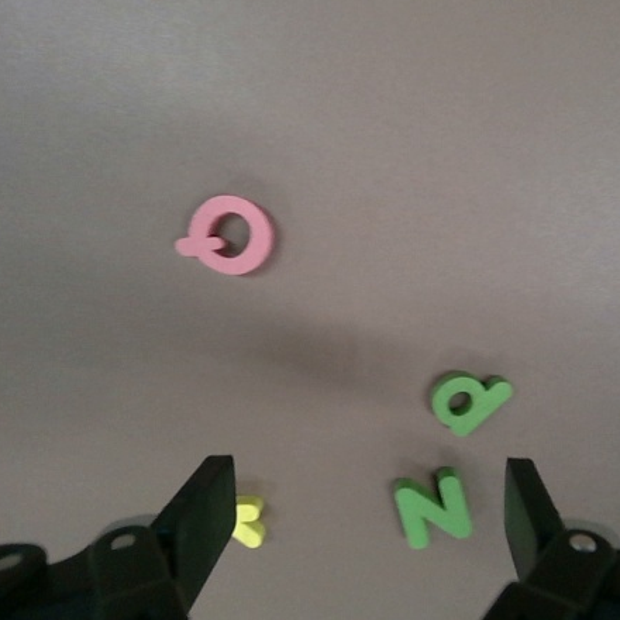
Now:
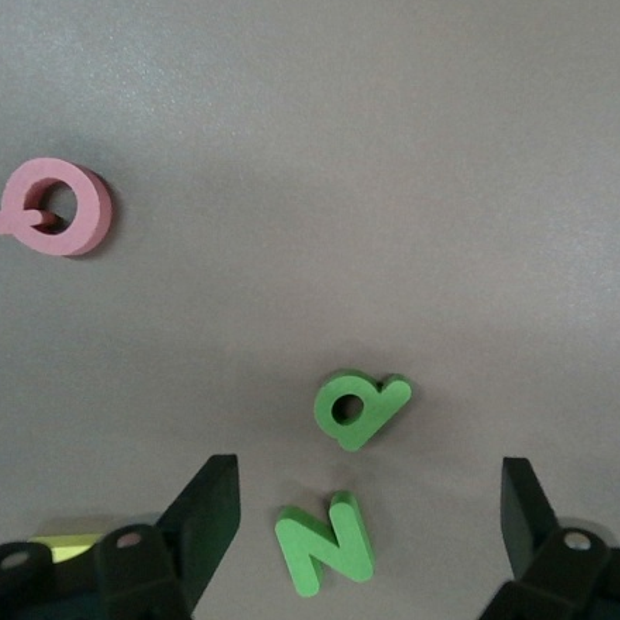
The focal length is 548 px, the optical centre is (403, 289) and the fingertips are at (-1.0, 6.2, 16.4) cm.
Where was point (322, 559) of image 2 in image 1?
[431, 520]
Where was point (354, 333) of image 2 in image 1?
[465, 342]
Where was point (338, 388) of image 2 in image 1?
[453, 386]
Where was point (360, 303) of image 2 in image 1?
[471, 318]
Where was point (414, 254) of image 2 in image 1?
[517, 280]
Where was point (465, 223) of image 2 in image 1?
[559, 257]
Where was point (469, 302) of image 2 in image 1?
[559, 320]
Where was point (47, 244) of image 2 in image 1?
[224, 265]
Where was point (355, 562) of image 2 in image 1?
[457, 523]
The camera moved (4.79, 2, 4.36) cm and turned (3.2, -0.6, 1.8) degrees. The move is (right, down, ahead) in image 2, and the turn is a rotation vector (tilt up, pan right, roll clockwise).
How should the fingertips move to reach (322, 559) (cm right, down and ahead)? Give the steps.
In image 1: (431, 520)
Lens distortion: small
With the camera's turn undone = (431, 520) rotated by (-3.2, 0.6, -1.8) degrees = (445, 556)
Shift in x = 445 - 322 = 123 px
Pixels from centre = 445 - 403 = 42 px
Depth = (focal length * move right - pixels from centre * move ahead) / shift = (548 * 4.79 - 42 * 4.36) / 123 = (2624.92 - 183.12) / 123 = 2441.8 / 123 = 19.9 cm
Right of the camera ~ -3.0 cm
Down from the camera ~ 9.9 cm
From the fingertips = (right, down, depth) - fingertips = (-3.0, 9.9, 19.9) - (-1.0, 6.2, 16.4) = (-2.0, 3.7, 3.5) cm
Between the fingers? no
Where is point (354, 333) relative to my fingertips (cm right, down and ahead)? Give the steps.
In image 1: (465, 342)
Lens distortion: small
With the camera's turn undone = (465, 342) rotated by (-3.2, 0.6, -1.8) degrees = (473, 371)
Shift in x = 473 - 354 = 119 px
Pixels from centre = 473 - 403 = 70 px
Depth = (focal length * move right - pixels from centre * move ahead) / shift = (548 * 4.79 - 70 * 4.36) / 119 = (2624.92 - 305.2) / 119 = 2319.72 / 119 = 19.5 cm
Right of the camera = (x - centre x) * depth / focal length = (354 - 403) * 19.5 / 548 = -1.7 cm
Down from the camera = (y - centre y) * depth / focal length = (333 - 289) * 19.5 / 548 = 1.6 cm
From the fingertips = (right, down, depth) - fingertips = (-1.7, 1.6, 19.5) - (-1.0, 6.2, 16.4) = (-0.7, -4.6, 3.1) cm
Between the fingers? no
